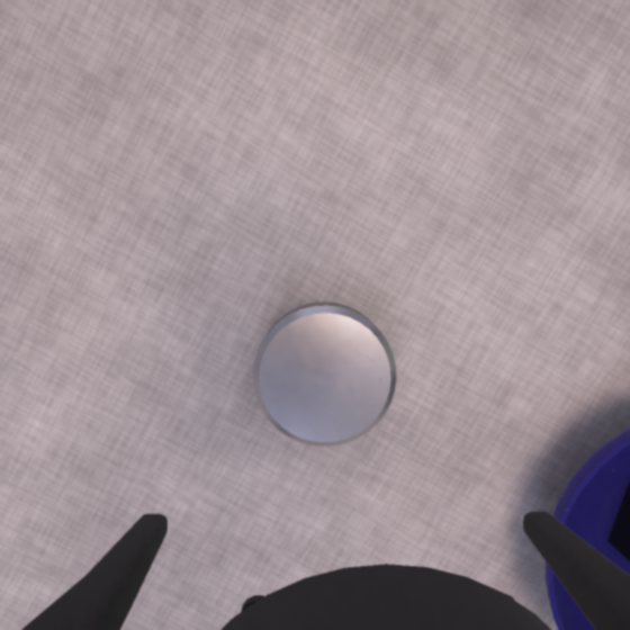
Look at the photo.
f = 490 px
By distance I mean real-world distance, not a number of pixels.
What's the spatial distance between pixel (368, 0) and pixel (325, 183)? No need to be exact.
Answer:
Approximately 11 cm.
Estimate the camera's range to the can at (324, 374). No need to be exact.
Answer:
Approximately 29 cm.
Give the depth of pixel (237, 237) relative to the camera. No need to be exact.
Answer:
Approximately 31 cm.
